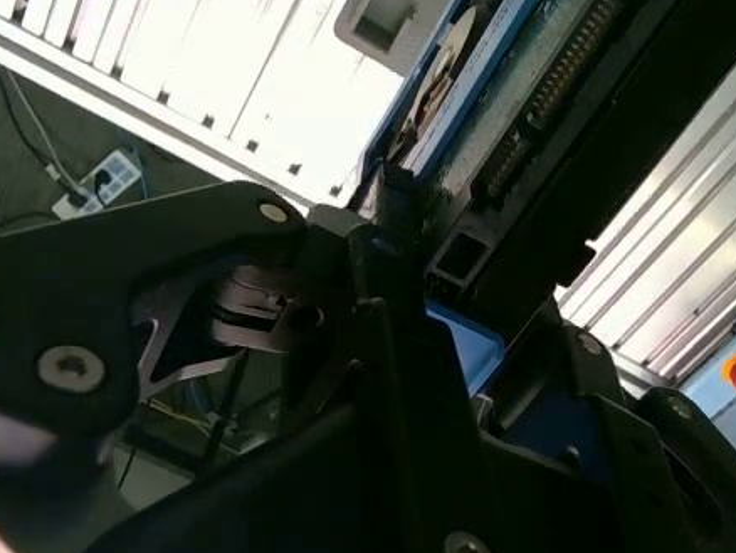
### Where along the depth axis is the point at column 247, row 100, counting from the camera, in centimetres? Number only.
54.9

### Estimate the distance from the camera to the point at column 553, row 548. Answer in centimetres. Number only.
8.0

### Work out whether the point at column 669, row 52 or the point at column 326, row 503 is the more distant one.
point at column 669, row 52

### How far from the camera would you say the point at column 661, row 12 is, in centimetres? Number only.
10.1

